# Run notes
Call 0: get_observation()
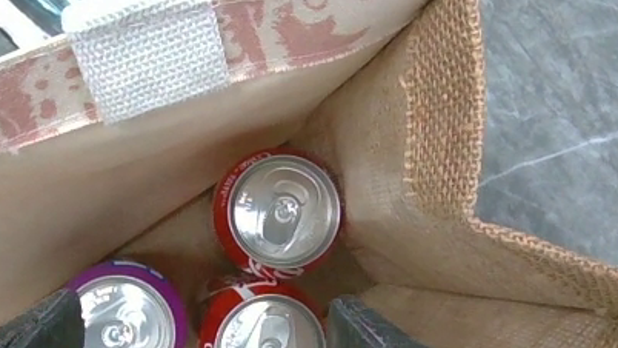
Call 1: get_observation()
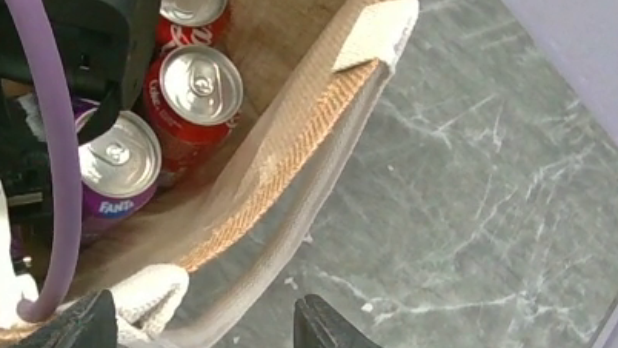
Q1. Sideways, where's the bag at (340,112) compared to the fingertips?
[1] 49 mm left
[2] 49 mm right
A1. 2

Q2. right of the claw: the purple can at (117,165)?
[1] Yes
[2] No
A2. 2

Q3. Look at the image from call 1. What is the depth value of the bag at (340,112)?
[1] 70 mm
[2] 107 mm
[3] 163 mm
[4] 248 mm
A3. 4

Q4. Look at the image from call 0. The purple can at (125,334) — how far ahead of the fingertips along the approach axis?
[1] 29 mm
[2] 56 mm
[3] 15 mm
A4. 2

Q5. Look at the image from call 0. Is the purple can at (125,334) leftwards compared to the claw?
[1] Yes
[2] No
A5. 1

